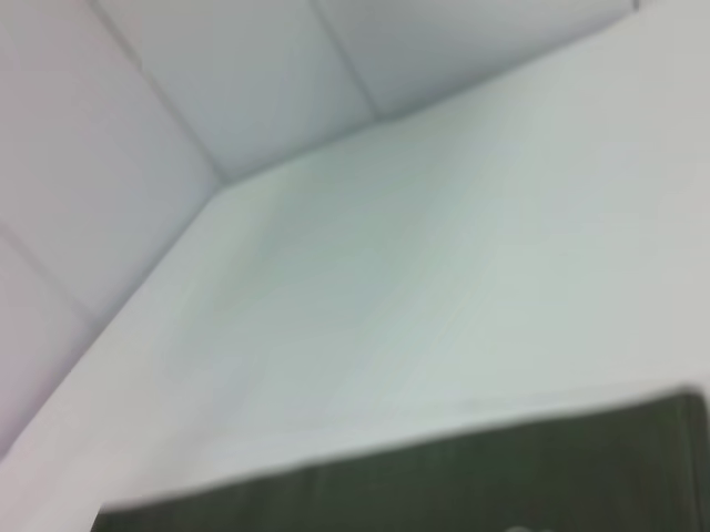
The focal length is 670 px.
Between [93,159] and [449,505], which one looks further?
[93,159]

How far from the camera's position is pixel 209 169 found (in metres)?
1.34

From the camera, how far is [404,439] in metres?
0.50

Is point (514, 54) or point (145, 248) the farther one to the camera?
point (145, 248)

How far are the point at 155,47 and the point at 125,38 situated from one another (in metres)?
0.06

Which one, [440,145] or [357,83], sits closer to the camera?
[440,145]

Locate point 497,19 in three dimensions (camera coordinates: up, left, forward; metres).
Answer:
(0.331, -0.181, 0.904)

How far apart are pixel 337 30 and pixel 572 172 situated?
19.63 inches

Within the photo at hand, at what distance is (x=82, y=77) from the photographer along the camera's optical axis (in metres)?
1.16

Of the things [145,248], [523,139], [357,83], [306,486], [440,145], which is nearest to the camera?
[306,486]

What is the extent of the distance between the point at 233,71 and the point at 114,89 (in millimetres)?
235

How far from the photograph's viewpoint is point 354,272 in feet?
2.47

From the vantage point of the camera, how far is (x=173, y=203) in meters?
1.28

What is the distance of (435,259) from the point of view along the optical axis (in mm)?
673

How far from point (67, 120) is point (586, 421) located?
101.3 cm

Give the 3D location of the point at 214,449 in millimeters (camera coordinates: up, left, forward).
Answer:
(-173, 139, 640)

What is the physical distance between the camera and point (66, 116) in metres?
1.13

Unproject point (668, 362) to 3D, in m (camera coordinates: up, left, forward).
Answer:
(-0.059, -0.188, 0.417)

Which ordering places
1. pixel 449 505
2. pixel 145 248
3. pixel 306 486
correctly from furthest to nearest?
pixel 145 248, pixel 306 486, pixel 449 505

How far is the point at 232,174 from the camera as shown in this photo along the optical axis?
1320 mm

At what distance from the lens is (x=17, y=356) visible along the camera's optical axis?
1028 millimetres

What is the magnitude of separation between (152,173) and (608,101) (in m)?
0.84

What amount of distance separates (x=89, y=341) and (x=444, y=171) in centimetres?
68.0
